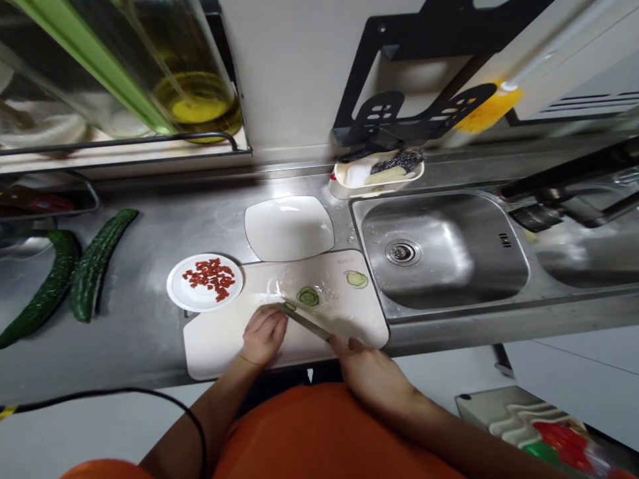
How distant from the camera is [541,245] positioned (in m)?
0.717

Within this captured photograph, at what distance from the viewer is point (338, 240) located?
0.468 meters

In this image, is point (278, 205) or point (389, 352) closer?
point (278, 205)

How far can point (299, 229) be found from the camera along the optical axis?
1.431 feet

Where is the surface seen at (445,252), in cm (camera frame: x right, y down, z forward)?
(38.1, 4.9, 70.6)

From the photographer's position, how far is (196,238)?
447 mm

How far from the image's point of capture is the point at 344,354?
297mm

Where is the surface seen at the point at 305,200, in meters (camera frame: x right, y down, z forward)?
(-0.032, -0.110, 0.443)

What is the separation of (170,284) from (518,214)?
0.628 meters

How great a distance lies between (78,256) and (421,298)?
2.824 feet

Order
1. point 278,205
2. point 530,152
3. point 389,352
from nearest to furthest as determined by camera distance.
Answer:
point 278,205 → point 389,352 → point 530,152

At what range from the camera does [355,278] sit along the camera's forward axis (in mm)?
453

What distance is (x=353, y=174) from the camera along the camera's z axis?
43.7cm

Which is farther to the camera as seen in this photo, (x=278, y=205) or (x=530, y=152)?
(x=530, y=152)

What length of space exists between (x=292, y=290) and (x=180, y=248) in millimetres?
279

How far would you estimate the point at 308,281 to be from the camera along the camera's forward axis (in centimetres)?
44.2

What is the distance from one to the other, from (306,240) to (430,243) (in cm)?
45.4

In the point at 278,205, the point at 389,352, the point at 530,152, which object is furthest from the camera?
the point at 530,152

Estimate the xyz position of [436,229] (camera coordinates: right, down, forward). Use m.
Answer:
(0.358, -0.044, 0.707)

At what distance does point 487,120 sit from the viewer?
0.340 meters

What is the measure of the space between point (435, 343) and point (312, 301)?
288 mm

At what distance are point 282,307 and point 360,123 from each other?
16.27 inches
